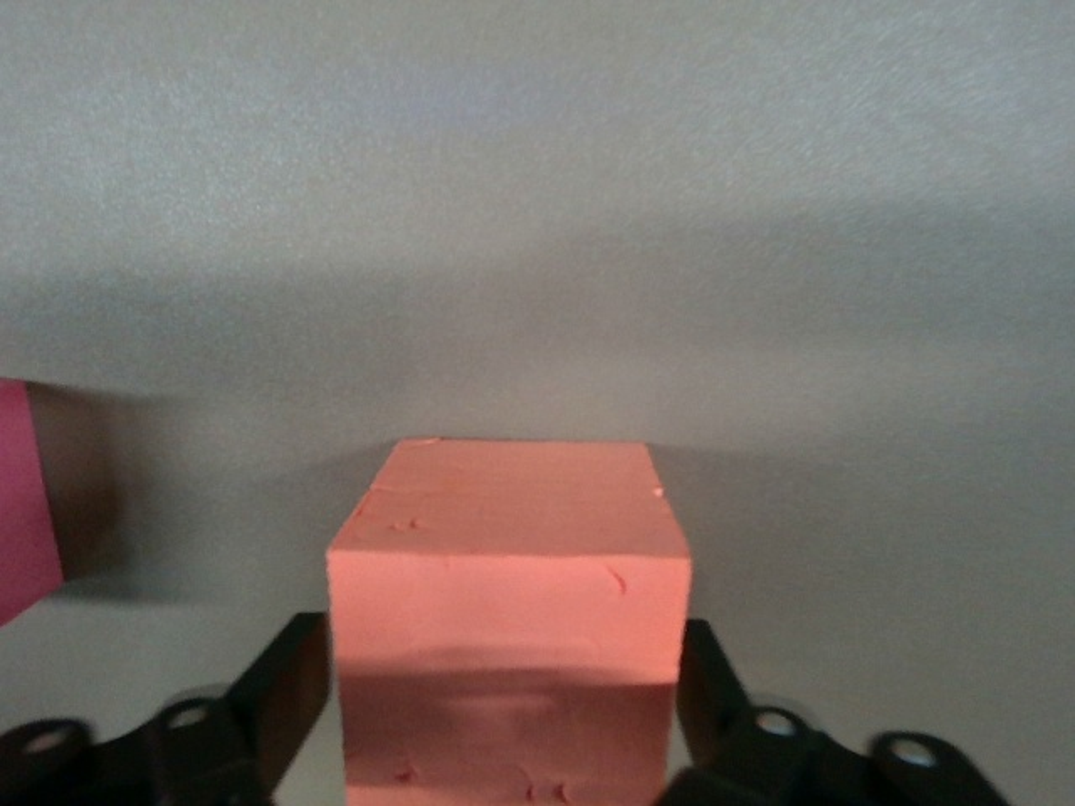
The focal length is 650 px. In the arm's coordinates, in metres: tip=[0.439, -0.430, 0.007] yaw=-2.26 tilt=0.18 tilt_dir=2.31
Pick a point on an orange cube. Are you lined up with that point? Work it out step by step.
Orange cube: pixel (508, 554)
Where the gripper would land: (506, 622)
Error right in the image ≈ 0.006 m
Error up in the image ≈ 0.052 m
Image right, in the arm's axes = (cos(yaw), sin(yaw)) = (cos(-2.26), sin(-2.26)) = (-0.636, -0.772)
Image up, in the arm's axes = (-sin(yaw), cos(yaw)) = (0.772, -0.636)
Move = error right · image right + error up · image up = 0.006 · (-0.636, -0.772) + 0.052 · (0.772, -0.636) = (0.036, -0.038) m
Target = tip + move = (0.439, -0.430) + (0.036, -0.038) = (0.475, -0.468) m
Distance to move = √(0.036² + (-0.038)²) = 0.052 m
Lined up (within 0.02 m)? 0.052 ≥ 0.02, so no
